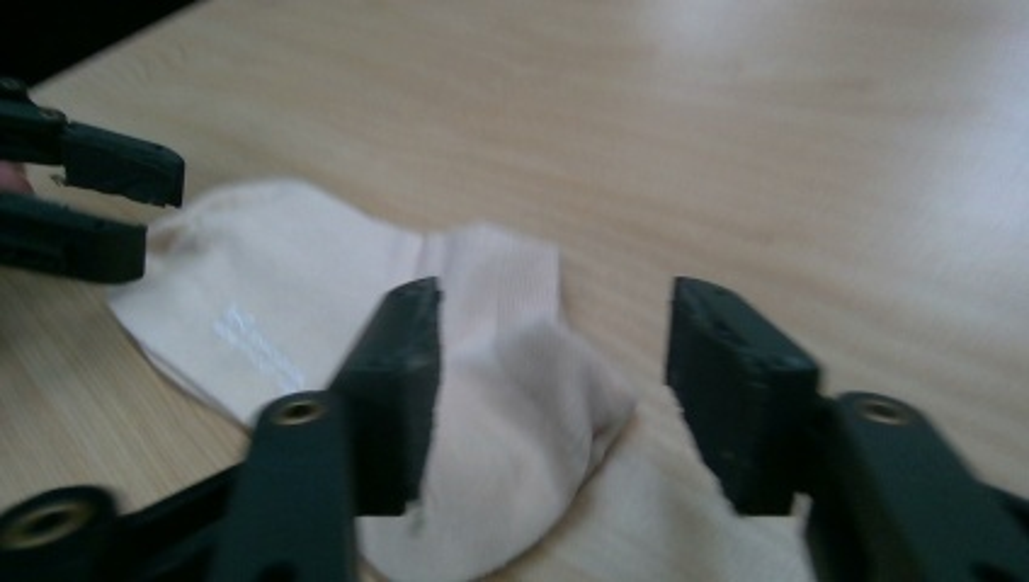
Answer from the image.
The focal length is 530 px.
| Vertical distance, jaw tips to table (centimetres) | 3.5 |
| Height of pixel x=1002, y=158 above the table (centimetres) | 0.0 |
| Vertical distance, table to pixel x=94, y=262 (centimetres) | 2.9 |
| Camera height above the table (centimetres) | 12.6 |
